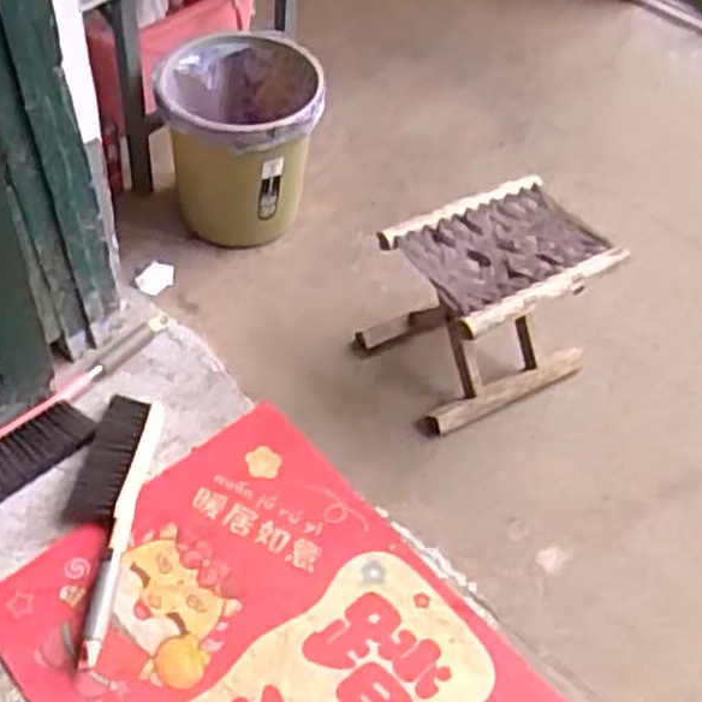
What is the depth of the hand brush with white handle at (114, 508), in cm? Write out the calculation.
Opposite edges: (151, 402), (78, 669)
Physical span ≈ 37.0 cm
Span in pixels = √((151 - 78)² + (669 - 402)²) = 277 px
Focal length ≈ 930 px
Distance from the camera = focal length × physical span / span in pixels = 930 × 37.0 / 277 = 124.2 cm
